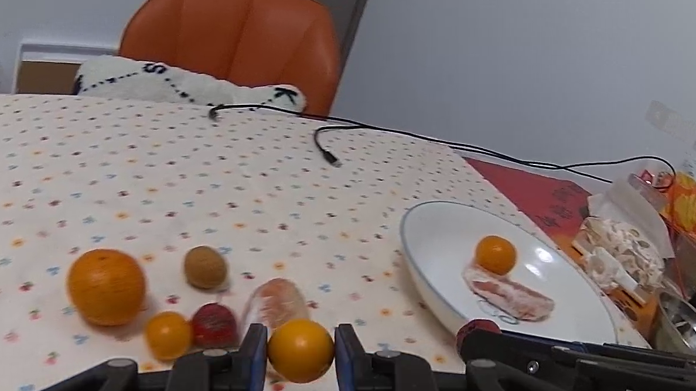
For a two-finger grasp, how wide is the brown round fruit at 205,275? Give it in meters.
Around 0.027 meters, I'd say.
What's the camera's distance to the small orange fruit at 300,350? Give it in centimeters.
It's 13.7 centimeters away.
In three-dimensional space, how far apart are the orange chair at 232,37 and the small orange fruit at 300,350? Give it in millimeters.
Best guess: 912 millimeters.
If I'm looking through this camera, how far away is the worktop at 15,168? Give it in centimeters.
Roughly 30.1 centimeters from the viewpoint.
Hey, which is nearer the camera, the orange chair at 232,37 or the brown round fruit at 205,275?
That would be the brown round fruit.
